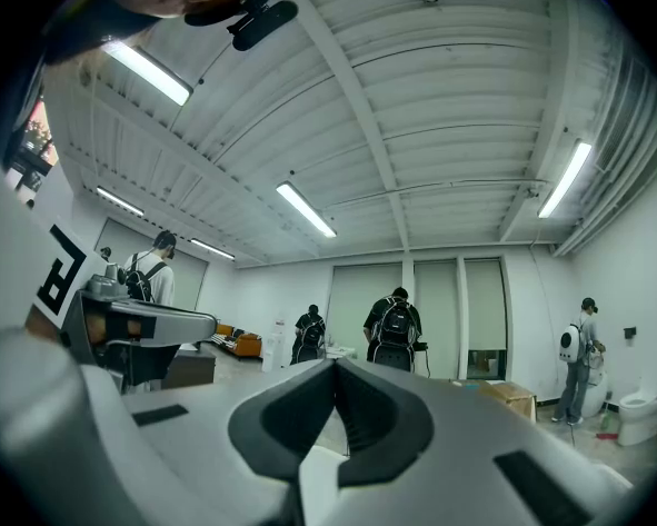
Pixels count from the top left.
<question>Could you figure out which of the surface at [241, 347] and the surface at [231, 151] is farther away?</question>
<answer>the surface at [241, 347]</answer>
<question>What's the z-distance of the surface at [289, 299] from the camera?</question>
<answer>approximately 13.4 feet</answer>
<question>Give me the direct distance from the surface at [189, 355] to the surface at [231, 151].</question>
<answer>approximately 7.2 feet</answer>
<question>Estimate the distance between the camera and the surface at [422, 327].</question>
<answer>approximately 8.5 feet</answer>
